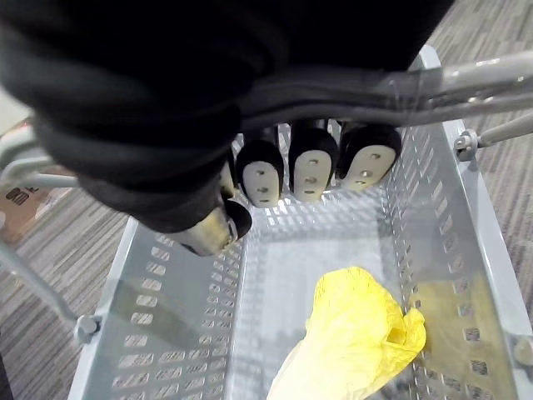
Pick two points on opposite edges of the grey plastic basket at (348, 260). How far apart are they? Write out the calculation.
Actual size ≈ 23.5 cm
Endpoints: (115, 260), (509, 260)
Size in pixels = 509 - 115 = 394 px
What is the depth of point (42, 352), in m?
0.675
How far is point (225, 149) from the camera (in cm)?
6.1
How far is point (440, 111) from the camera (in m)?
0.066
